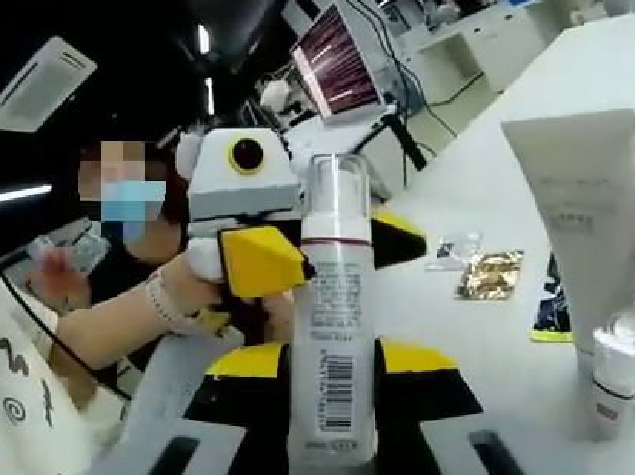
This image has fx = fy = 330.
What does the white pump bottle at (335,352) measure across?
27 mm
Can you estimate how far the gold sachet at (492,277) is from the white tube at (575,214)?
205 mm
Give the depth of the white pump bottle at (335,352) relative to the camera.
99 mm
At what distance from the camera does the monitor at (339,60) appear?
643 mm
